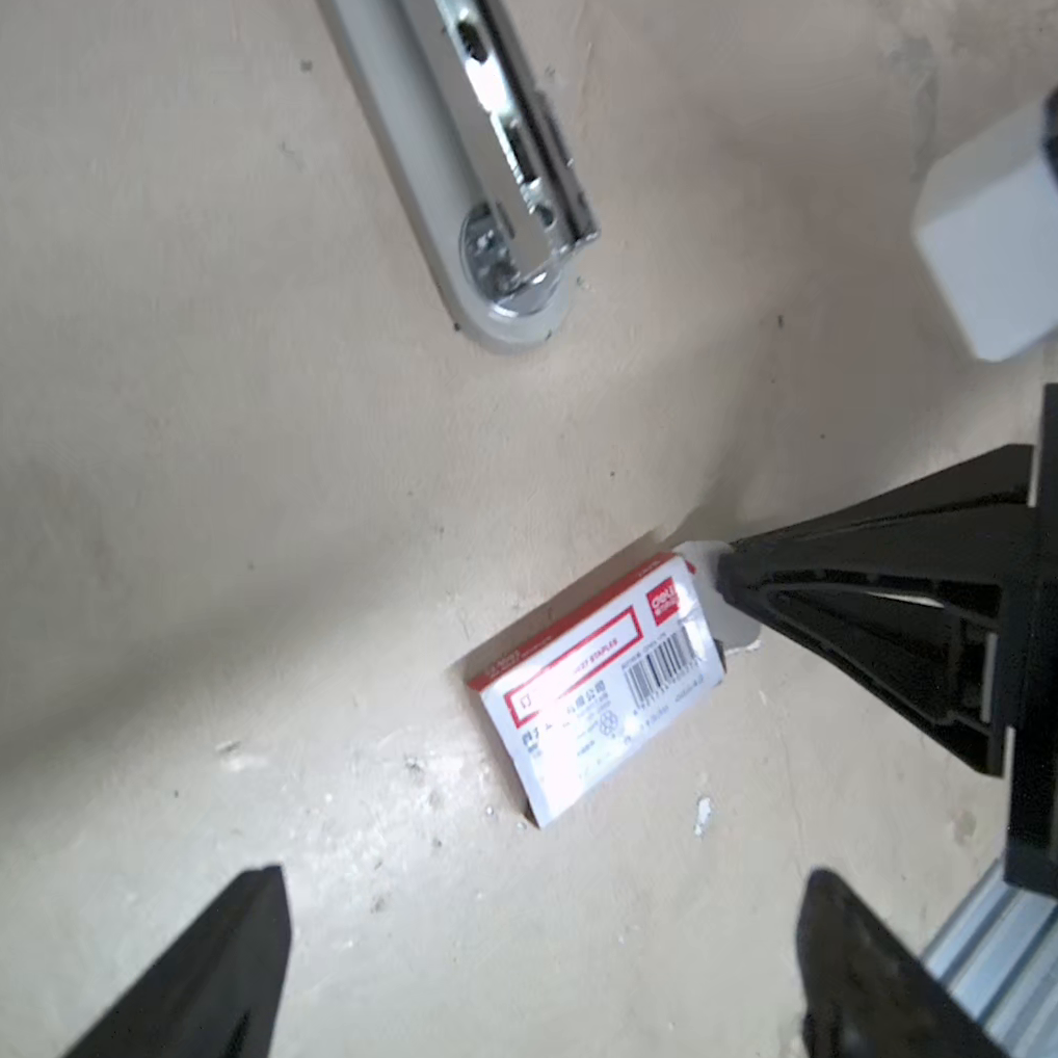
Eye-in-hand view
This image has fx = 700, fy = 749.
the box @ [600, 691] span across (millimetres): 43
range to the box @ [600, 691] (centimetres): 19
